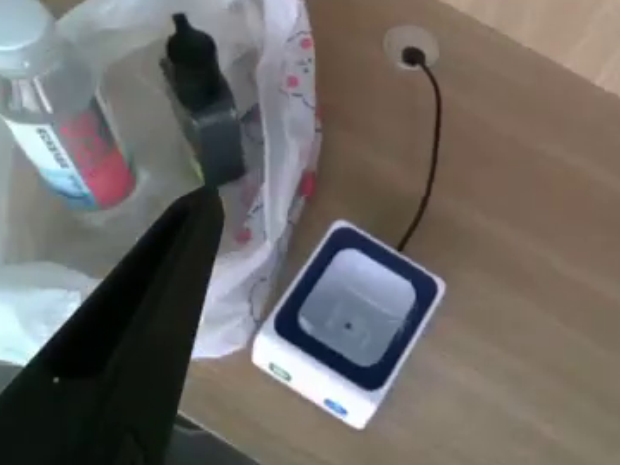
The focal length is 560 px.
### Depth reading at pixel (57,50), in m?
about 0.334 m

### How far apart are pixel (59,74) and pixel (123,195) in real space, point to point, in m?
about 0.127 m

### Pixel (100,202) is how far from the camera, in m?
about 0.443 m

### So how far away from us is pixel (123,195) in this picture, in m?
about 0.454 m

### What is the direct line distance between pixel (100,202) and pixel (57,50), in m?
about 0.135 m

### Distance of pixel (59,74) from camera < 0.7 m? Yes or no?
yes

